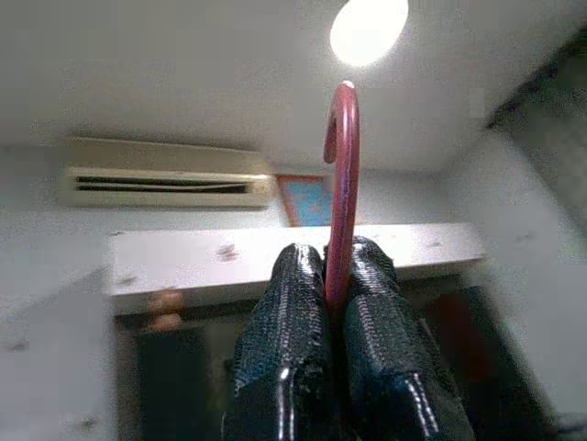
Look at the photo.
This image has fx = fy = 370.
Query: Give an estimate of the distance between pixel (275, 289) and pixel (348, 176). (in centimetres) Tell me briefly.
Result: 2.6 cm
Query: How far back from the lens is pixel (366, 242), in centimetres? Tell me briefly.
Result: Roughly 8.8 cm.
Query: distance camera pixel (384, 291)
(in centimetres) Tell me briefly.
Result: 7.0 cm, roughly.
Query: How far is pixel (348, 176) from where the picture was taken, in centimetres? Tell me briefly.
Result: Around 7.1 cm.
Query: Tell me the distance from the camera to pixel (275, 289). (in centimetres) Answer in a sentence.
Result: It's about 7.0 cm away.
Query: Pixel (371, 277) is how far from the camera, in centimetres? Tell me briefly.
Result: Approximately 7.3 cm.
Query: Work out how far pixel (349, 279) is from pixel (366, 242). (in centimetres) Answer in a sentence.
Result: That's roughly 1.7 cm.
Query: Depth estimate for pixel (401, 295), please. (in centimetres) Tell me briefly.
Result: Somewhere near 7.3 cm.
